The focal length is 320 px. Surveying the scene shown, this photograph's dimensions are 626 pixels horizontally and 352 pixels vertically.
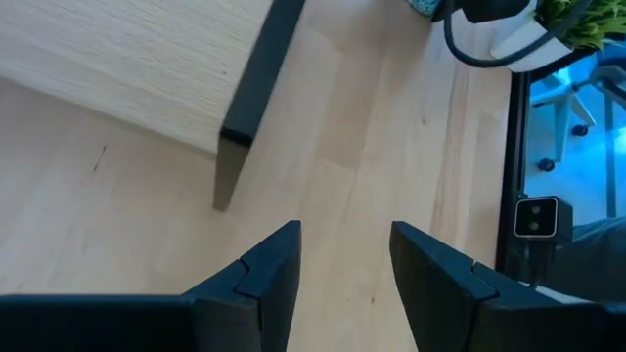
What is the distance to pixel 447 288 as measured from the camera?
68mm

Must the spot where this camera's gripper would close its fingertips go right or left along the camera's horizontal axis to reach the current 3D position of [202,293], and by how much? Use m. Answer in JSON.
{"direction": "left", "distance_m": 0.031}

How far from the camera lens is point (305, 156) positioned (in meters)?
0.30

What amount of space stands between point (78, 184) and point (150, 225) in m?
0.06

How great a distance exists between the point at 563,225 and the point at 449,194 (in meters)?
0.11

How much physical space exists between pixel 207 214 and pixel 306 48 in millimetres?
192

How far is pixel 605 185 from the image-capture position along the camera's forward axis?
1750 mm

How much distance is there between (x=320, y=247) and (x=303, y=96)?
0.15 metres

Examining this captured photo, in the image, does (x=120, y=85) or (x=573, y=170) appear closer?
(x=120, y=85)

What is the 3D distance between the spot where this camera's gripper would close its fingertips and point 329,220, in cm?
18.4

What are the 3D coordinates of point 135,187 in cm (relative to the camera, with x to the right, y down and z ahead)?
(-14.0, 0.6, 24.4)

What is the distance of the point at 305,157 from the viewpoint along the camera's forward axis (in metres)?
0.30

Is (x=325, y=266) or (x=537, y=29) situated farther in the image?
(x=537, y=29)

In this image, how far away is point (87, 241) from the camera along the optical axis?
0.23 metres

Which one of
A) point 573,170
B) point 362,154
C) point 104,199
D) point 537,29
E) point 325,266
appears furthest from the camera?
point 573,170

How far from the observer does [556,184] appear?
5.285 ft

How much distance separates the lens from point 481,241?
34.9 cm

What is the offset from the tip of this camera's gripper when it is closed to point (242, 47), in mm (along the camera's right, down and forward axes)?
(-43, -77, 30)

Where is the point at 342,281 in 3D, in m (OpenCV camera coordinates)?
(0.024, 0.092, 0.284)

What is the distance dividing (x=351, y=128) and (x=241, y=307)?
11.25 inches

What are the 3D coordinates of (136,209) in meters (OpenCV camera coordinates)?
(-0.137, 0.023, 0.241)

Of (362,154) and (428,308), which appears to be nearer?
(428,308)

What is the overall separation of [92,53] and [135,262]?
0.17 m

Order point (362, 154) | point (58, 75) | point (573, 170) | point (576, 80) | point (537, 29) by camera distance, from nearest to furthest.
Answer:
point (58, 75) → point (362, 154) → point (537, 29) → point (576, 80) → point (573, 170)

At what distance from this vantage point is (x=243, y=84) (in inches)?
3.99

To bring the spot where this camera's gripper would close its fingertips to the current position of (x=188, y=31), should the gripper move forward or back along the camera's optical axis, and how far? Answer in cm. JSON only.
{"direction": "forward", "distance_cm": 2.3}

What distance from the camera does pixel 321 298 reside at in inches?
10.80
